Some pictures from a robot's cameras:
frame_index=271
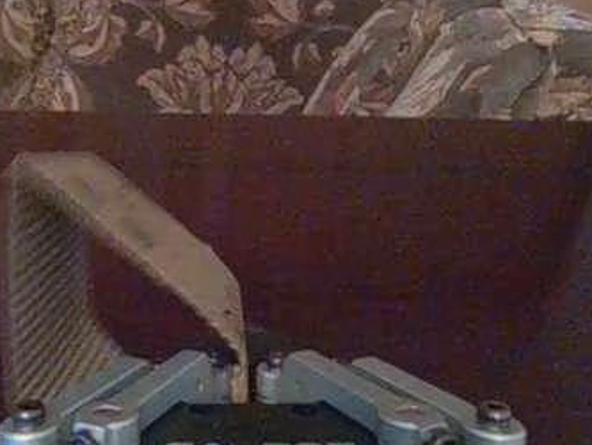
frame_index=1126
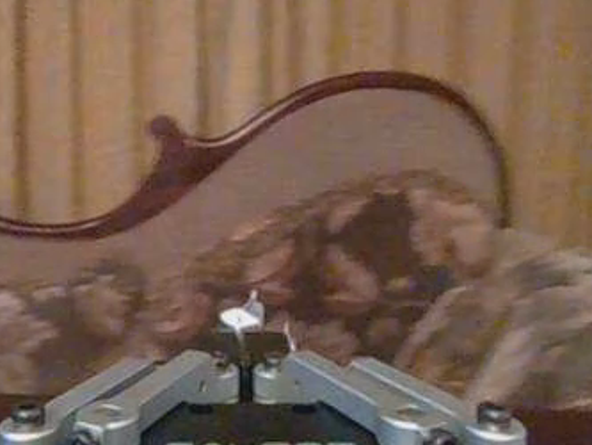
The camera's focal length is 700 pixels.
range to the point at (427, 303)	54 inches.
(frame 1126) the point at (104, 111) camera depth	82 inches.
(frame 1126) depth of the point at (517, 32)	86 inches.
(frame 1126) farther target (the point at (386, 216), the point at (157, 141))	The point at (157, 141).
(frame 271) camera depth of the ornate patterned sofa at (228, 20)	50 inches.
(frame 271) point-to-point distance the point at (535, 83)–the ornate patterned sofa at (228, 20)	25 inches.
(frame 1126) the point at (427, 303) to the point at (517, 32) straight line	46 inches.
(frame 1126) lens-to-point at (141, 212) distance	64 inches.
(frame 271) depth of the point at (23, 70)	50 inches.
